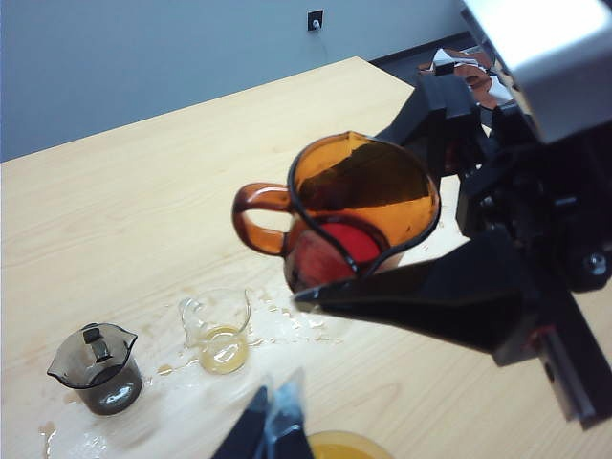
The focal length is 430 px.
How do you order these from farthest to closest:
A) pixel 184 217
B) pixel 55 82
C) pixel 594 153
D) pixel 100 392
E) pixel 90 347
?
pixel 55 82 > pixel 184 217 > pixel 90 347 > pixel 100 392 > pixel 594 153

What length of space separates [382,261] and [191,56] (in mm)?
1988

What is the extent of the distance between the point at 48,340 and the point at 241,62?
190.1 centimetres

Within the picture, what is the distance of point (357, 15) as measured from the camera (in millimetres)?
2413

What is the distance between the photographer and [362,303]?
0.168 m

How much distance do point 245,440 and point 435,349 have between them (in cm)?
39.3

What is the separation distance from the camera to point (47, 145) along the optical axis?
172.7 cm

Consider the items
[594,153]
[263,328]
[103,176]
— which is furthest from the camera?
[103,176]

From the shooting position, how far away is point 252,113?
75.7cm

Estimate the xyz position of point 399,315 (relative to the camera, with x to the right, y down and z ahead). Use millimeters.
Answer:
(34, 34, 173)

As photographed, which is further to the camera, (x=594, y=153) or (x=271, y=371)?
(x=271, y=371)

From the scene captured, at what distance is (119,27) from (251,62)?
656mm

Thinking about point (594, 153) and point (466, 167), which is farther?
point (466, 167)

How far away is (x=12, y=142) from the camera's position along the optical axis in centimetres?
163.3

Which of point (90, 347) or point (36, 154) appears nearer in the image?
point (90, 347)

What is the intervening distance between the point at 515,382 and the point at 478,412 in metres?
0.054

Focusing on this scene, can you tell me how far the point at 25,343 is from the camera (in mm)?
426

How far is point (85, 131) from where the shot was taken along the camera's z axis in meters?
1.792

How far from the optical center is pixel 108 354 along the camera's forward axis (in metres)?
0.398

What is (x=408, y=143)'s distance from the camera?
0.637 feet

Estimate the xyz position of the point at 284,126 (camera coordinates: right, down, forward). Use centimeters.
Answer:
(-5.0, -17.5, 73.1)

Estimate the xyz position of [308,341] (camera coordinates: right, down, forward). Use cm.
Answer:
(-0.6, 11.3, 44.1)

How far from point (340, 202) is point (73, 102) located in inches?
72.30
